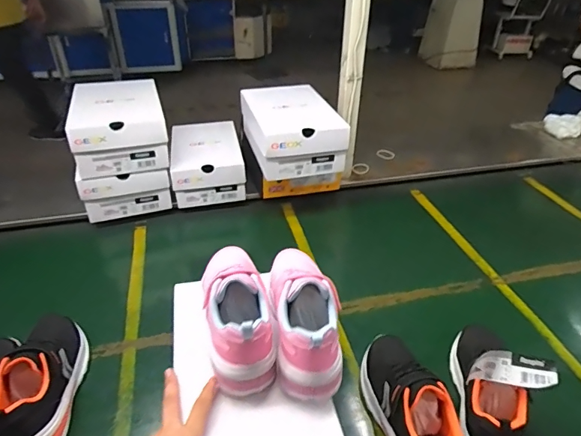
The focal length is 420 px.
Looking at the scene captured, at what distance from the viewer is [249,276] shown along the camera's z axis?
542 mm

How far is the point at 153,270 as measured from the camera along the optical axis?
104.4cm

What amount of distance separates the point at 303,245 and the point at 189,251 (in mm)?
306

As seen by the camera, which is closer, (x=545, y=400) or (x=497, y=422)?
(x=497, y=422)

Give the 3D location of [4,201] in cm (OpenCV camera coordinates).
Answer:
(-74.1, -4.2, 109.8)

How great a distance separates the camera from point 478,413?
0.53 metres

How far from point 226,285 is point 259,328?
75 mm

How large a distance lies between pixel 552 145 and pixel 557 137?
0.169ft

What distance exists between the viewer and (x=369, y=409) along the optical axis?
1.981 ft

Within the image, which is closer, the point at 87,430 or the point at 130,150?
the point at 87,430

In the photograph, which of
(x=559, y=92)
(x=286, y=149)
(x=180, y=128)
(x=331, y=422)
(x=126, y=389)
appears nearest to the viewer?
(x=331, y=422)

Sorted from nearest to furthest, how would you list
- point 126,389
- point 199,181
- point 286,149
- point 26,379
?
point 26,379 → point 126,389 → point 286,149 → point 199,181

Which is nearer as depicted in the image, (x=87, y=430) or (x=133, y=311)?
(x=87, y=430)

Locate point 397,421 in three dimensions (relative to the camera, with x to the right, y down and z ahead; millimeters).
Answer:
(136, 258, 533)

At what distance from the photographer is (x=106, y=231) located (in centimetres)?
97.6

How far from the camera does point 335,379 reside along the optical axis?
499mm

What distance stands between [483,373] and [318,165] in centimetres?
51.4

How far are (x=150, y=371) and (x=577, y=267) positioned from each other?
826 millimetres

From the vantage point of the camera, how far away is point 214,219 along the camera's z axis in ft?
3.42

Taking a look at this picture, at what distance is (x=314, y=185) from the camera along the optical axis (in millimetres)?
1029

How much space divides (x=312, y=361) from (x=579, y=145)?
125.6 centimetres

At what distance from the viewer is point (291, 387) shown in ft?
1.67

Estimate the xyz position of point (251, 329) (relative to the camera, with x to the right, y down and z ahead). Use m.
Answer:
(-0.043, 0.123, 0.468)
